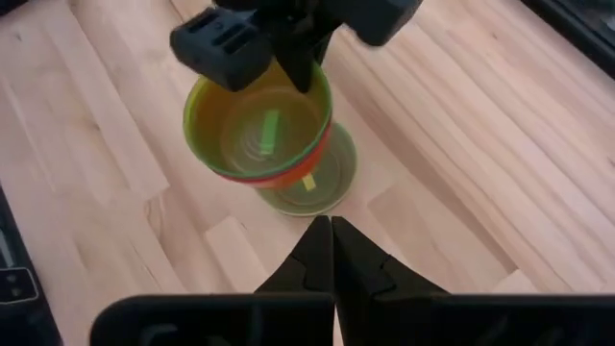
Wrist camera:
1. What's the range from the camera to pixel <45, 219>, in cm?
39.7
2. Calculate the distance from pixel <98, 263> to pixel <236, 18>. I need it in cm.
35.9
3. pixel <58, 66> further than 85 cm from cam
nope
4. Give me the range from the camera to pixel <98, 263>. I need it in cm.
37.6
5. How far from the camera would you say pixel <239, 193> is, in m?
0.387
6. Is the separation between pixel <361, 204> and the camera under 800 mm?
yep
